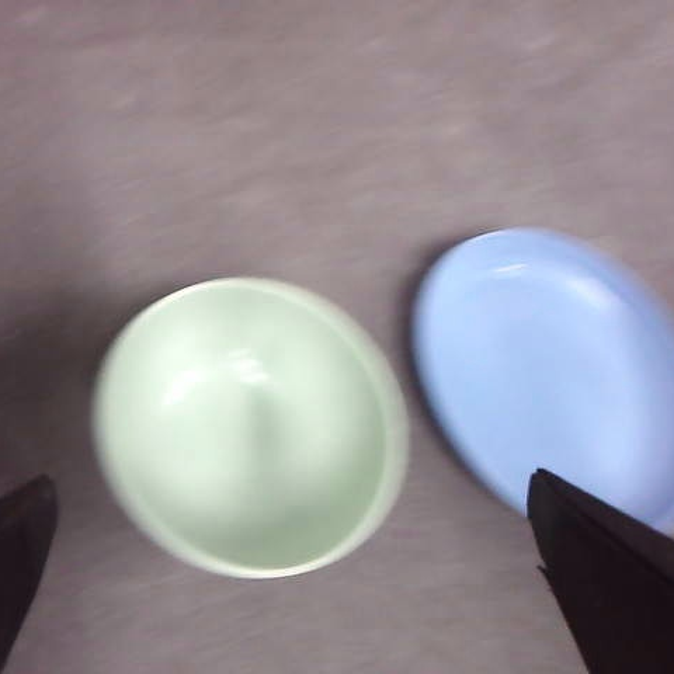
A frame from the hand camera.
Query: State the distance between the gripper fingertips and the green bowl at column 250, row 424. A rough figure will do.
Result: 22 centimeters
